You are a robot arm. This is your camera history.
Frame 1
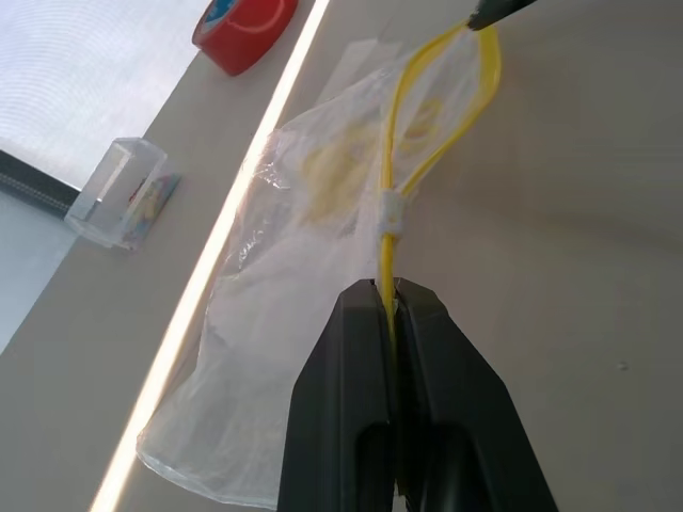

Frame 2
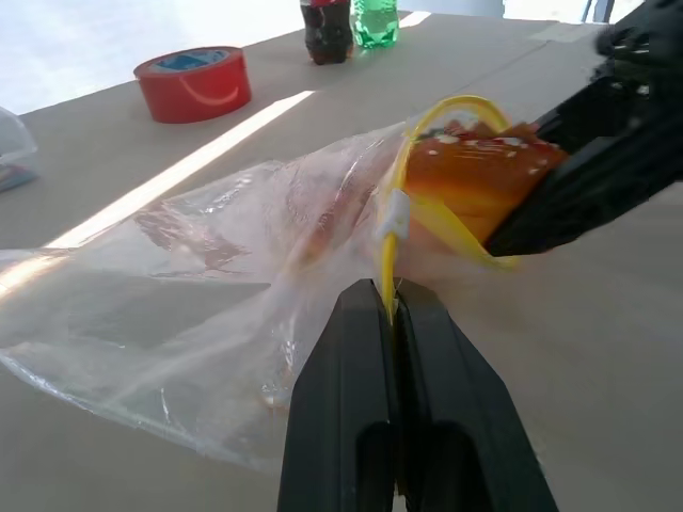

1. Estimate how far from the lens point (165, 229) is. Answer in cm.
Roughly 25.5 cm from the viewpoint.
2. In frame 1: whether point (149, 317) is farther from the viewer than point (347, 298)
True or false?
true
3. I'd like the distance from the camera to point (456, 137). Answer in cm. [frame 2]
Looks like 14.2 cm.
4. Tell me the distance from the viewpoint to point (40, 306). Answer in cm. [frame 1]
The depth is 52.1 cm.
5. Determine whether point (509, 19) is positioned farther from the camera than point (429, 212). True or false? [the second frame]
true
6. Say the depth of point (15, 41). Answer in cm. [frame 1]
Around 63.8 cm.
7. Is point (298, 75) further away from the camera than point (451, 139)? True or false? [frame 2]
true
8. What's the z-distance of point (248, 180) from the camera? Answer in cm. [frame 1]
30.8 cm, roughly.
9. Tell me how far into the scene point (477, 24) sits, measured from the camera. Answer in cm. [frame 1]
Maybe 16.0 cm.
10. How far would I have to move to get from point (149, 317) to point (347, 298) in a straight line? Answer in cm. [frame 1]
roughly 27.3 cm
